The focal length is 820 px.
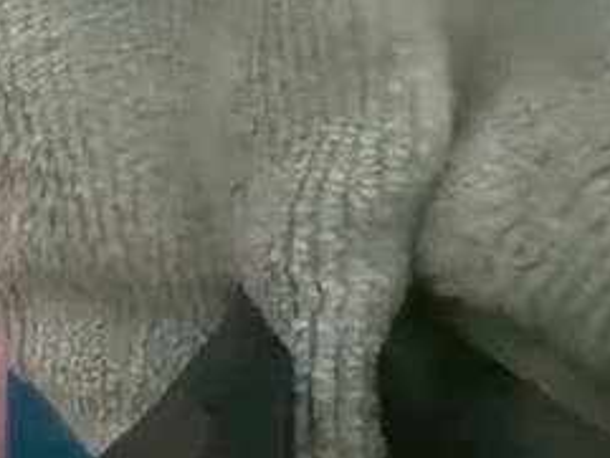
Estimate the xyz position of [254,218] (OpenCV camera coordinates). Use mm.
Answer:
(-6, -1, 91)

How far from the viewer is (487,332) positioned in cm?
9.3

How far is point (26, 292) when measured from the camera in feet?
0.362

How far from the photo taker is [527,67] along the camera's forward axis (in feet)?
0.315

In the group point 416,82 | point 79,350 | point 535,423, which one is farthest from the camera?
point 79,350

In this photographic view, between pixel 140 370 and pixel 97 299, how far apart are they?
11 millimetres

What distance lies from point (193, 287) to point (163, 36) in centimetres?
3.3

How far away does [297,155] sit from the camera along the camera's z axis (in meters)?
0.091

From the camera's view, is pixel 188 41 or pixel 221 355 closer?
pixel 221 355

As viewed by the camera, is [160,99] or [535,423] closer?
[535,423]

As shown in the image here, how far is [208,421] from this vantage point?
6.8cm

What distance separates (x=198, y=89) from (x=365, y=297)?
0.035 metres

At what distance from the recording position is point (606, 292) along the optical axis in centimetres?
8.6

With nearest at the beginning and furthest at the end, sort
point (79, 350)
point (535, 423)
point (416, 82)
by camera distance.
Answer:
point (535, 423), point (416, 82), point (79, 350)

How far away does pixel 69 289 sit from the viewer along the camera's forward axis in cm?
10.9

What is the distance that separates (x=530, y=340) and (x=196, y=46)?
0.173 ft

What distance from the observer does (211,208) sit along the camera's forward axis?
0.336 ft

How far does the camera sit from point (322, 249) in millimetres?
85

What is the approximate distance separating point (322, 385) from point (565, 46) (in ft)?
0.155

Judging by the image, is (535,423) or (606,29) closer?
(535,423)

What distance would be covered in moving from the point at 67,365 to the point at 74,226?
0.020 metres

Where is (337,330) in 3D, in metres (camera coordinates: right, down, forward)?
(0.003, 0.010, 0.084)

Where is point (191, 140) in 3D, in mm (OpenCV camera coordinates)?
(-15, -11, 102)
